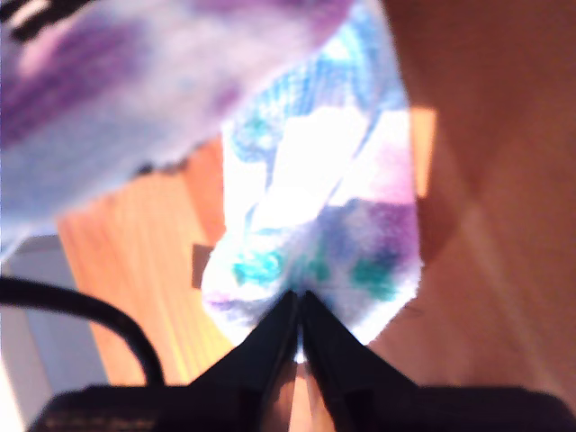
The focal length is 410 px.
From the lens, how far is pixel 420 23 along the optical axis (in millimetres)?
115

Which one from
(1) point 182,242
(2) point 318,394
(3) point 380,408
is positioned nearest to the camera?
(3) point 380,408

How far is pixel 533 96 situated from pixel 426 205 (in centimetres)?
3.8

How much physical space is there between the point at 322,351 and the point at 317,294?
27 mm

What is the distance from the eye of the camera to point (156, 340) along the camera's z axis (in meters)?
0.180

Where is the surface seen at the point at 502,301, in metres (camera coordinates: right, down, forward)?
(0.057, 0.023, 0.112)

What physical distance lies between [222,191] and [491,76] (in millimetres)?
95

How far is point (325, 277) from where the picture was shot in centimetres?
11.8

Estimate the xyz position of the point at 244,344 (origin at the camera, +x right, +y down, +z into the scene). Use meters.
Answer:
(-0.011, 0.030, 0.094)

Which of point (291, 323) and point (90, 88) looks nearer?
point (291, 323)

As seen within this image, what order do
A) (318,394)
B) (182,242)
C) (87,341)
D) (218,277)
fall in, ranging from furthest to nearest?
(87,341), (182,242), (218,277), (318,394)

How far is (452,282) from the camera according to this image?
4.62 inches

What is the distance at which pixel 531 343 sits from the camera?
109 millimetres

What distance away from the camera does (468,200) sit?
4.46 inches

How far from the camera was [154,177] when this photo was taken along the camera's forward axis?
0.558 ft

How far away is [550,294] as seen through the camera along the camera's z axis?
0.106m

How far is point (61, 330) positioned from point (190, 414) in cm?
21.0

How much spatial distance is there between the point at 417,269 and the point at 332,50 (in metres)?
0.067

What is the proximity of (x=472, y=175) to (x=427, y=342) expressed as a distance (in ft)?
0.166

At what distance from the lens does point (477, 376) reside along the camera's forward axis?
4.59 inches

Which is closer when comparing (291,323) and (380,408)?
(380,408)

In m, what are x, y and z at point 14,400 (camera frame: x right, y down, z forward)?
(-0.154, 0.102, 0.226)

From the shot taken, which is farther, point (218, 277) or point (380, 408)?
point (218, 277)
